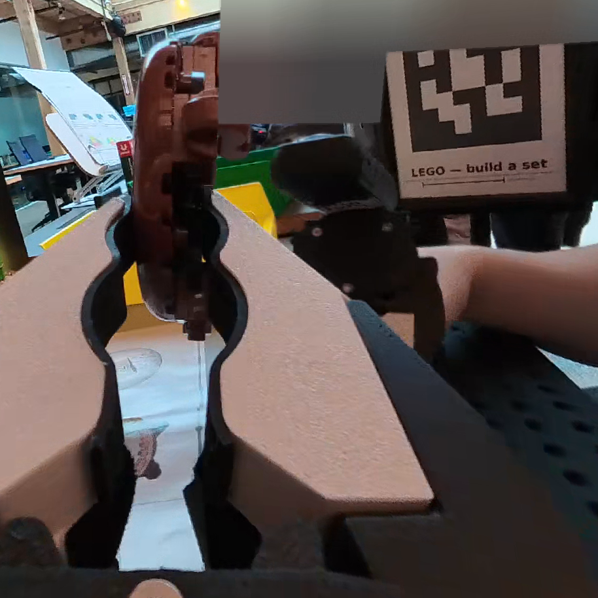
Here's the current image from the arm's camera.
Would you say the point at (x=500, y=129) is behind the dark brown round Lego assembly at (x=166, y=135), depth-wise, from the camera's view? yes
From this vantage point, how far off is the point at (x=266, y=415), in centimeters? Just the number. 7.7
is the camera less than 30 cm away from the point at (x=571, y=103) no
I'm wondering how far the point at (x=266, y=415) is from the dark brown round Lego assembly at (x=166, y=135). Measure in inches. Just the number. 2.7
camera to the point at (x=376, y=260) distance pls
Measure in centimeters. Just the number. 31.5
